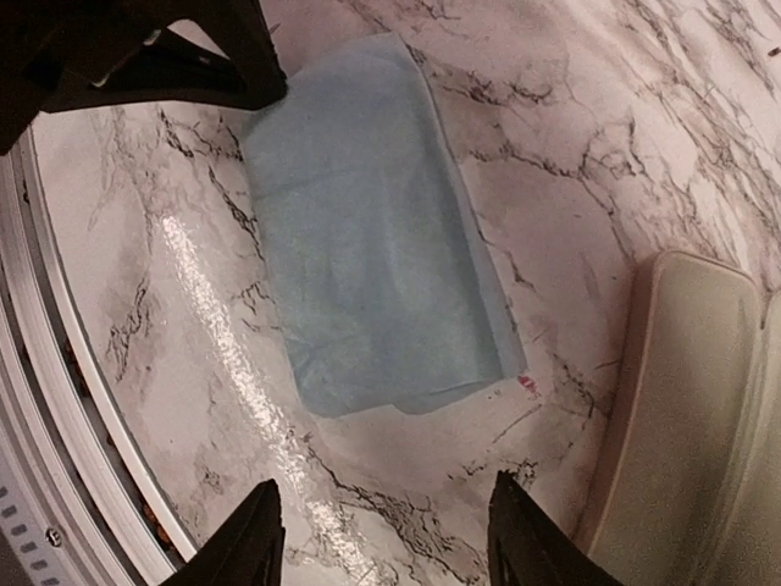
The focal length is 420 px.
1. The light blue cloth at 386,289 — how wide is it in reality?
About 7.7 centimeters
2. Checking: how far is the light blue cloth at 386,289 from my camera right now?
About 14.7 centimeters
